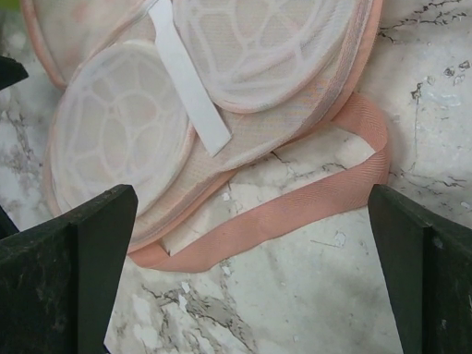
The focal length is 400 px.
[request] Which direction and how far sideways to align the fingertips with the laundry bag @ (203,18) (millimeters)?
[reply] 36 left
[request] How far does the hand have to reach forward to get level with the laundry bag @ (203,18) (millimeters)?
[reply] 163
